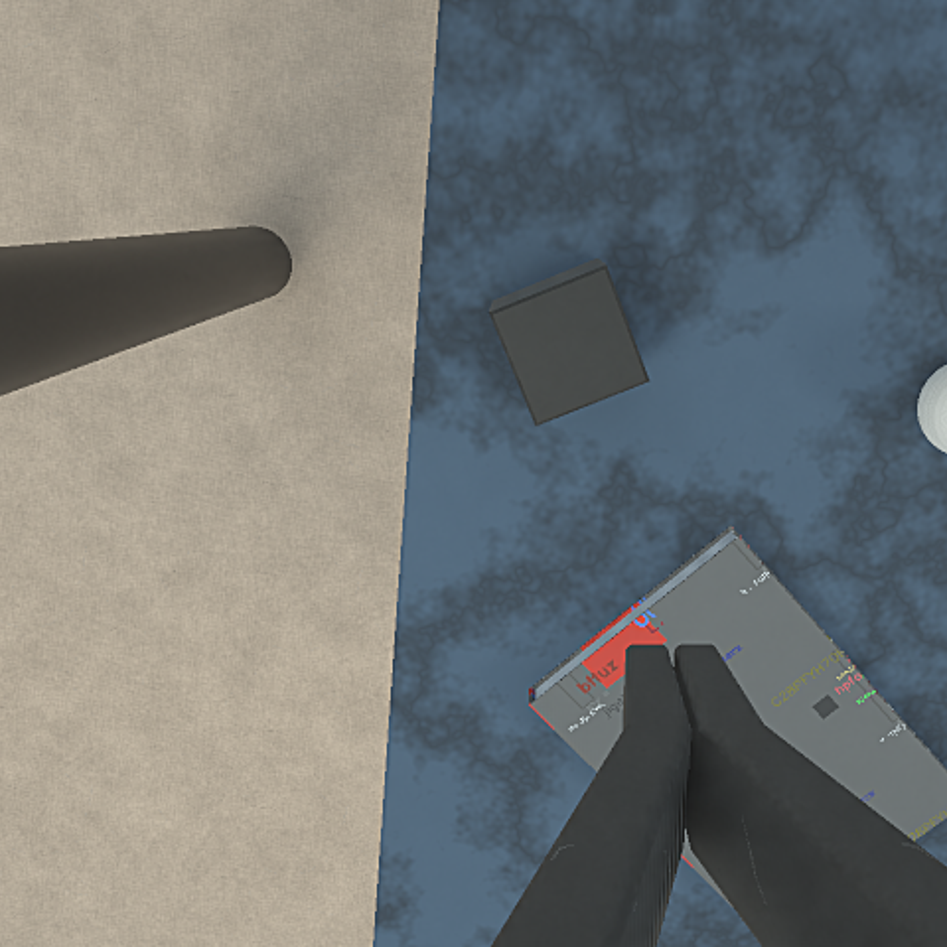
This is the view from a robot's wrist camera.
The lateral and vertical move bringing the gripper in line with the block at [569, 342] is 0.000 m left and 0.001 m up.
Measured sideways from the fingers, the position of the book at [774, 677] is 0.099 m right.
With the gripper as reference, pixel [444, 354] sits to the left.
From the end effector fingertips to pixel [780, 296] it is 0.325 m.
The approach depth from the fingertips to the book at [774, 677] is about 0.289 m.
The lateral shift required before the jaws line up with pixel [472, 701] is 0.044 m left.
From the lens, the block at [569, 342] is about 0.370 m away.
